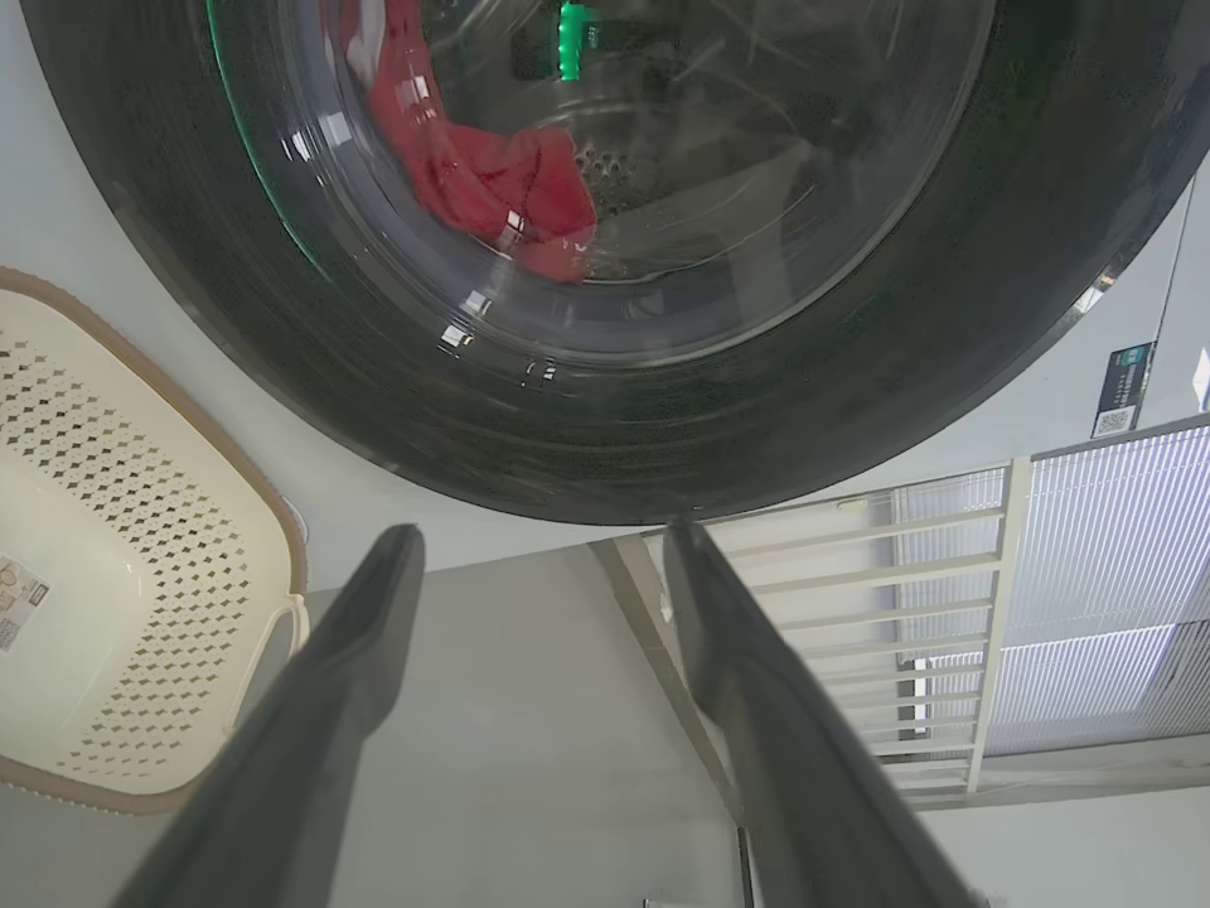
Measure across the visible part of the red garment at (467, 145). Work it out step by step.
True span ≈ 15.7 cm
Endpoints: (378, 64), (583, 249)
Apparent span = √((583 - 378)² + (249 - 64)²) = 276 px
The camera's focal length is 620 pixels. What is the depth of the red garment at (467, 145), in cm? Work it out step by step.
Distance from the camera = focal length × true span / apparent span = 620 × 15.7 / 276 = 35.3 cm
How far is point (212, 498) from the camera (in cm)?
44.7
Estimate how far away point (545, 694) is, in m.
1.092
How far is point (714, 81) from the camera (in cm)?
33.4
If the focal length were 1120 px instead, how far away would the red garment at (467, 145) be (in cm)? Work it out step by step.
Distance from the camera = focal length × true span / apparent span = 1120 × 15.7 / 276 = 63.7 cm
